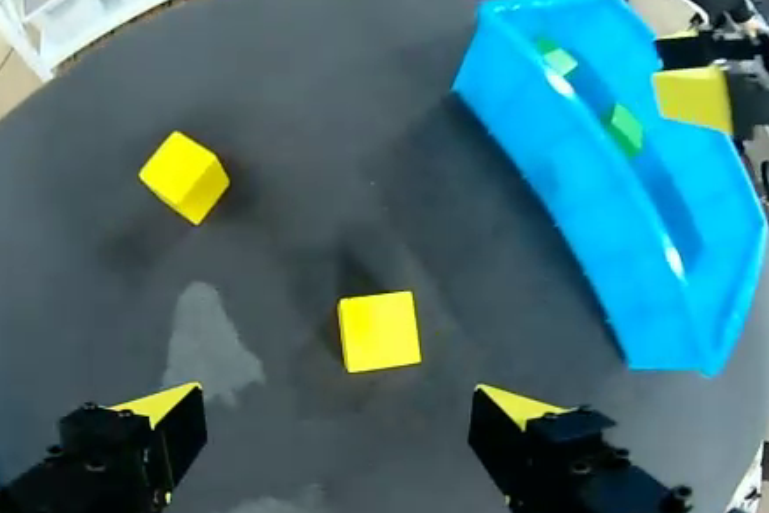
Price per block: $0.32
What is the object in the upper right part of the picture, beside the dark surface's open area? It is a blue plastic container with an open top.
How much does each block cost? $0.32
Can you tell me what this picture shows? A two-fingered gripper is over a dark surface with two yellow blocks and a blue container holding small green pieces.
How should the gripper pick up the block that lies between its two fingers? Centre the open fingers around the block, then close them gently on two opposite sides.
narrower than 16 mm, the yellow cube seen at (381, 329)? No
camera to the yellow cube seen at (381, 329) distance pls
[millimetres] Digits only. 148
